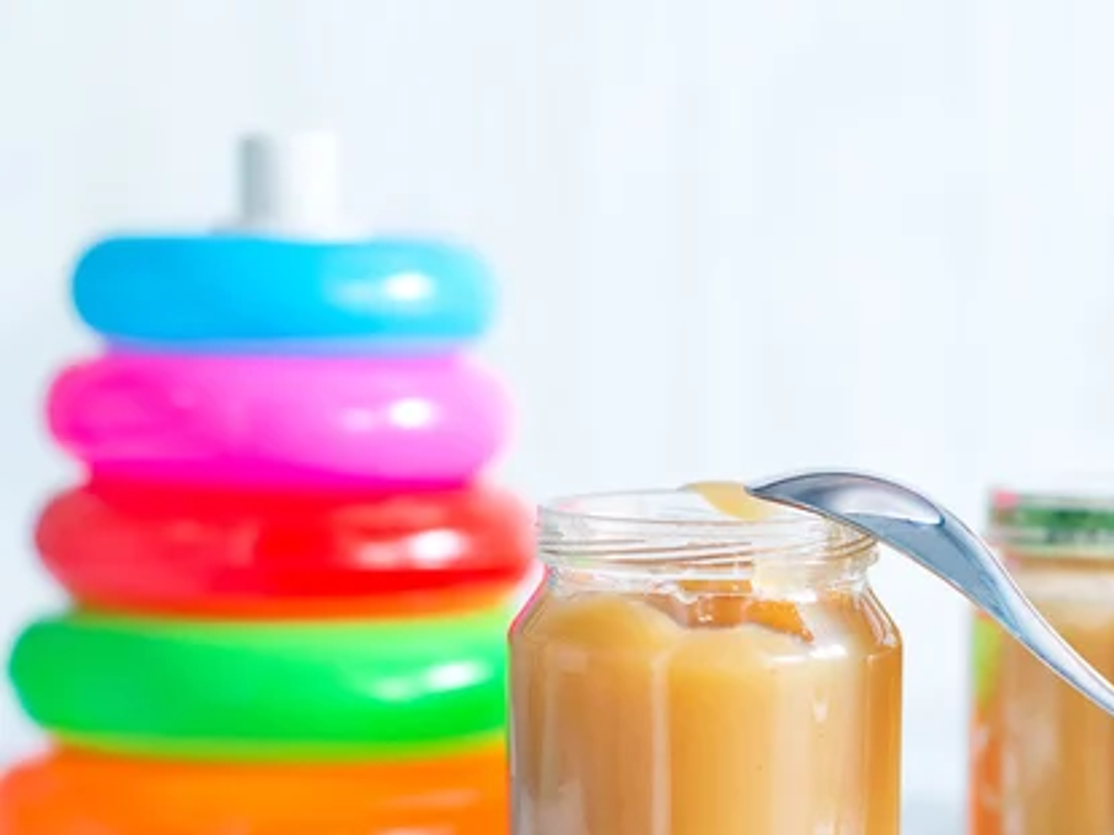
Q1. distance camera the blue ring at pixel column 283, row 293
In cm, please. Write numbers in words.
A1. Eighty centimetres.

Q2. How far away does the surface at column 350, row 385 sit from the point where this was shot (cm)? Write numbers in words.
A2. Eighty centimetres.

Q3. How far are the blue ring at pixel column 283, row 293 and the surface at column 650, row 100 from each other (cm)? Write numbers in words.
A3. Twenty-eight centimetres.

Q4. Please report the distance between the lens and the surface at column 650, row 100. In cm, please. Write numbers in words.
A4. One hundred seven centimetres.

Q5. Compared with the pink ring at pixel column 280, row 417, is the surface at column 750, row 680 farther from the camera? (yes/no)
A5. No.

